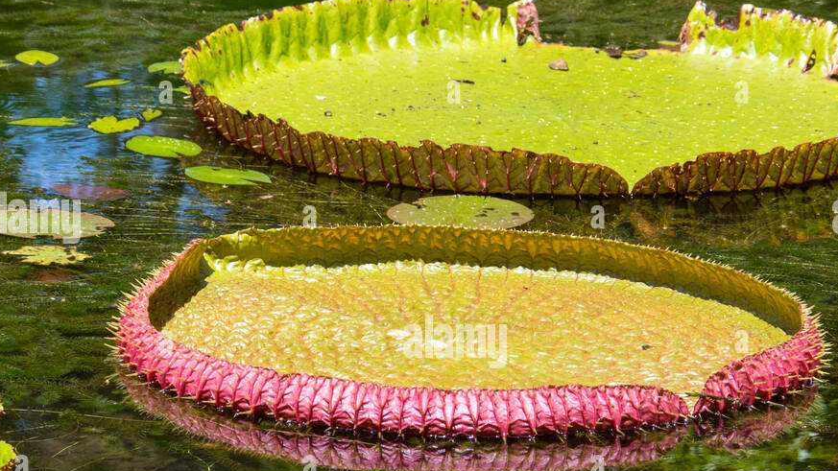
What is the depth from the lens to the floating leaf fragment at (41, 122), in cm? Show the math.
Edges: (10, 121), (75, 121)
True size across the view ≈ 27.0 cm
Size in pixels = 75 - 10 = 65 px
Focal length ≈ 1580 px
Distance = focal length * true size / size in pixels = 1580 * 27.0 / 65 = 656.3 cm
